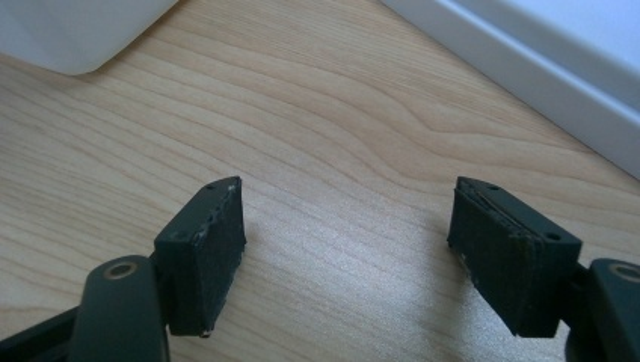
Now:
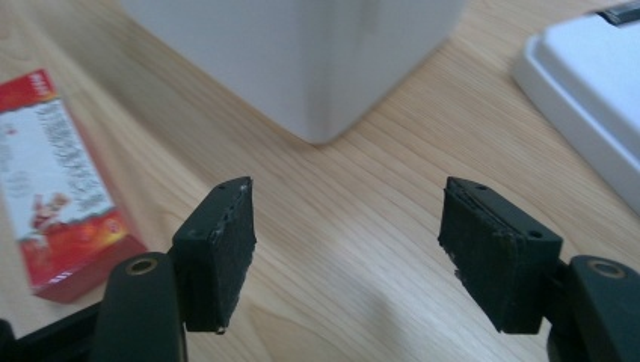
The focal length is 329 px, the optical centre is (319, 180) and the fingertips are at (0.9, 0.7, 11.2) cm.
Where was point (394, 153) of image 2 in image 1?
[196, 66]
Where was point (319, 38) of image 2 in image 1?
out of view
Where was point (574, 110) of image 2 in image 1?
out of view
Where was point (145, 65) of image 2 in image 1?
out of view
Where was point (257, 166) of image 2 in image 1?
[4, 121]
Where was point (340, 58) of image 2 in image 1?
out of view
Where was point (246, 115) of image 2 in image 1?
out of view
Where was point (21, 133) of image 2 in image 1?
out of view
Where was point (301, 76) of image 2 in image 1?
out of view
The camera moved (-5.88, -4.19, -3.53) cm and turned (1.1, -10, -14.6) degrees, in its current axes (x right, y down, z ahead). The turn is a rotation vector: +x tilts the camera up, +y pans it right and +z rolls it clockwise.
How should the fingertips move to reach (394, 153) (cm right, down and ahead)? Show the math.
Match in image 1: (196, 66)
Lens distortion: small
Corrected for the turn = (196, 66) rotated by (-1.1, 10, 14.6) degrees = (288, 58)
Parallax in x = 288 − 394 = -106 px
Pixels from centre = 288 − 319 = -31 px
Depth = (focal length × move right − pixels from centre × move ahead) ÷ parallax = (329 × (-5.88) − (-31) × (-3.53)) ÷ (-106) = (-1934.52 − 109.43) ÷ (-106) = -2043.95 ÷ (-106) = 19.3 cm
Right of the camera = (x − centre x) × depth ÷ focal length = (394 − 319) × 19.3 ÷ 329 = 4.4 cm
Down from the camera = (y − centre y) × depth ÷ focal length = (153 − 180) × 19.3 ÷ 329 = -1.6 cm
Offset = (right, down, depth) − fingertips = (4.4, -1.6, 19.3) − (0.9, 0.7, 11.2) = (3.5, -2.3, 8.1) cm
If I closed now, would that point be between the fingertips? no
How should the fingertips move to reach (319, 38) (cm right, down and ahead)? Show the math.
Match in image 1: out of view, so can't triangulate
Depth ≈ 12.3 cm
Right of the camera = (x − centre x) × depth ÷ focal length = (319 − 319) × 12.3 ÷ 329 = 0.0 cm
Down from the camera = (y − centre y) × depth ÷ focal length = (38 − 180) × 12.3 ÷ 329 = -5.3 cm
Offset = (right, down, depth) − fingertips = (0.0, -5.3, 12.3) − (0.9, 0.7, 11.2) = (-0.9, -6.0, 1.1) cm
If I closed now, would that point be between the fingertips? no
